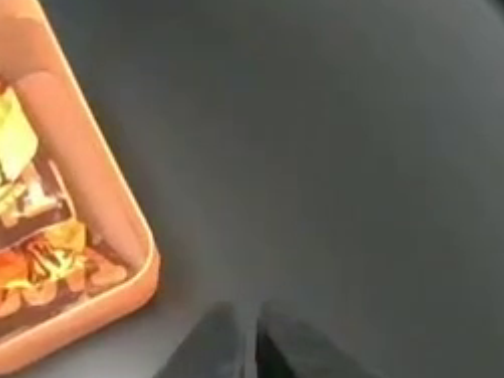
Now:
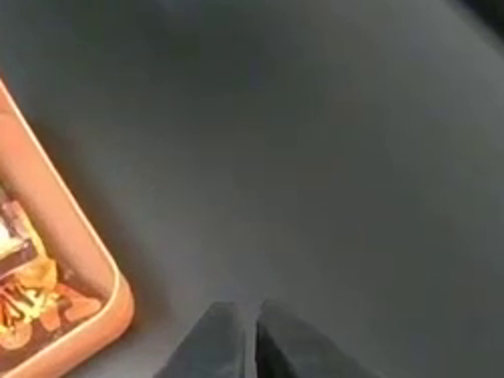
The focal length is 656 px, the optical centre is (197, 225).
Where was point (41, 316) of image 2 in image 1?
[67, 277]
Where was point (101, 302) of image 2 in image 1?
[127, 270]
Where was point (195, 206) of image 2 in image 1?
[229, 187]
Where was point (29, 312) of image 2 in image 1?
[55, 271]
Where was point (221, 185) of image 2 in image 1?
[257, 171]
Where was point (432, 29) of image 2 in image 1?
[484, 42]
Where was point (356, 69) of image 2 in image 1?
[404, 72]
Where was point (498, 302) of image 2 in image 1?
out of view
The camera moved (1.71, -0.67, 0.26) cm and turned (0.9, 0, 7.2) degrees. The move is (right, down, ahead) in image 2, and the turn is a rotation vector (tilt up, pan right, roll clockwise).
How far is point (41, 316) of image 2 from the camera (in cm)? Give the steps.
Match in image 1: (67, 277)
Lens distortion: small
Without the rotation = (67, 277) rotated by (-0.9, 0, -7.2) degrees = (75, 303)
Shift in x = 75 - 41 = 34 px
Pixels from centre = 75 - 197 = -122 px
Depth = (focal length · move right - pixels from centre · move ahead) / shift = (656 · 1.71 - (-122) · 0.26) / 34 = (1121.76 - (-31.72)) / 34 = 1153.48 / 34 = 33.9 cm
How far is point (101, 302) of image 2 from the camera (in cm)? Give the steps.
Match in image 1: (127, 270)
Lens distortion: small
Without the rotation = (127, 270) rotated by (-0.9, 0, -7.2) degrees = (134, 289)
Shift in x = 134 - 101 = 33 px
Pixels from centre = 134 - 197 = -63 px
Depth = (focal length · move right - pixels from centre · move ahead) / shift = (656 · 1.71 - (-63) · 0.26) / 33 = (1121.76 - (-16.38)) / 33 = 1138.14 / 33 = 34.5 cm
